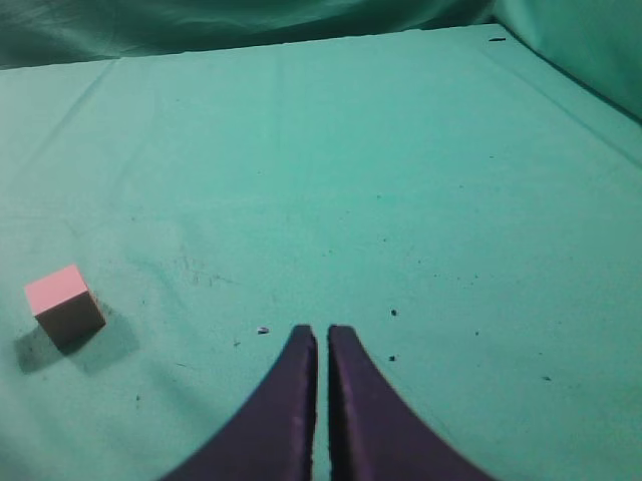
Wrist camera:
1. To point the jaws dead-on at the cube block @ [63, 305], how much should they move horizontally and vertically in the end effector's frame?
It's 143 mm to the left and 87 mm down.
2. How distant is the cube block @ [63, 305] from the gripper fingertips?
Close to 219 mm.
